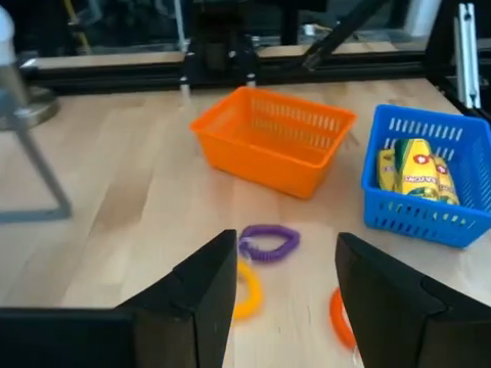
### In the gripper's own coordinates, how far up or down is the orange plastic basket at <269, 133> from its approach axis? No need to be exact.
3 cm down

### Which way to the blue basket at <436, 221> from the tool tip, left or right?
right

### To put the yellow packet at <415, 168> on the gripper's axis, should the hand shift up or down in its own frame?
down

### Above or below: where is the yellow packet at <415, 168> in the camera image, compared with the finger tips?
above

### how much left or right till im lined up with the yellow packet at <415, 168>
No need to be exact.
16 cm right

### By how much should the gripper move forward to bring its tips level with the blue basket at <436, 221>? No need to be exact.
17 cm

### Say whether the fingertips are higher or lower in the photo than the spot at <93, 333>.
higher

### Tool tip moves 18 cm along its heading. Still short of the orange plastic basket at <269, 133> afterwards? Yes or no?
yes

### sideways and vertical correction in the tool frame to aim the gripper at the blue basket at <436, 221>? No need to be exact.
15 cm right; 7 cm down

